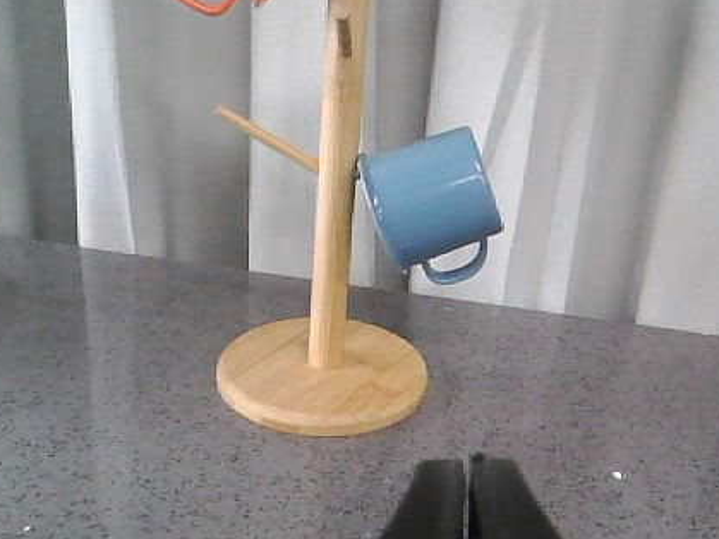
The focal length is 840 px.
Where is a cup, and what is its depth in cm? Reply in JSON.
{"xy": [428, 191], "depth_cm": 46.4}
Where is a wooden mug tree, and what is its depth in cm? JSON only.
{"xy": [321, 375], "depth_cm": 52.3}
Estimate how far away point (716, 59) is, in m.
0.581
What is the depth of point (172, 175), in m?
0.679
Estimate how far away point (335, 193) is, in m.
0.483
